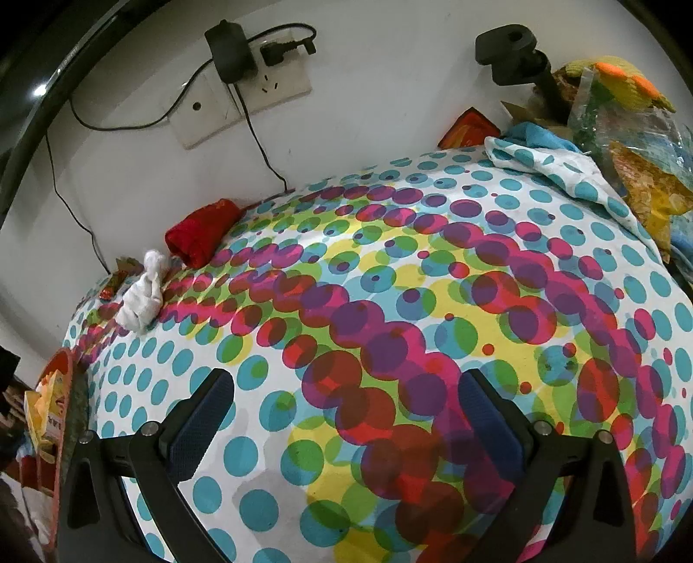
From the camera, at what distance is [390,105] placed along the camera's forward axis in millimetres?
251

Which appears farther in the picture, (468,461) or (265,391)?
(265,391)

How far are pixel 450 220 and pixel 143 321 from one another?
304mm

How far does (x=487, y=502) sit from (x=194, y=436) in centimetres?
11.8

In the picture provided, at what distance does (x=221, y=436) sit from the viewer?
13.2 centimetres

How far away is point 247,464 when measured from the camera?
117 millimetres

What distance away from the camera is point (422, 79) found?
227mm

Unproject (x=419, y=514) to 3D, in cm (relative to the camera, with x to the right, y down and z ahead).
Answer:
(3.1, 9.4, 8.1)

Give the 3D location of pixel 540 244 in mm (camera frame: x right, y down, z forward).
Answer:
(141, -37, 153)

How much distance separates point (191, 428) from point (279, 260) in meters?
0.18

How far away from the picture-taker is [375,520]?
0.08 m

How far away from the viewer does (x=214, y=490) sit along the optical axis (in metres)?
0.11

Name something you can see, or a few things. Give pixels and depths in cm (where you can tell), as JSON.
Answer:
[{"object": "knotted white cloth", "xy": [145, 295], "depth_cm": 21.7}, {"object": "black stand", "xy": [516, 52]}, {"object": "dotted tablecloth", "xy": [390, 269], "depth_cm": 18.1}, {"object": "rolled red cloth", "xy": [204, 234], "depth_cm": 25.8}]

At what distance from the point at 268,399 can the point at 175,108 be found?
330mm

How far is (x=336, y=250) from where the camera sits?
0.21 m

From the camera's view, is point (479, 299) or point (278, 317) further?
point (278, 317)

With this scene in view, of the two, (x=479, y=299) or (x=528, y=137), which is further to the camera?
(x=528, y=137)

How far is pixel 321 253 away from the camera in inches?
8.51
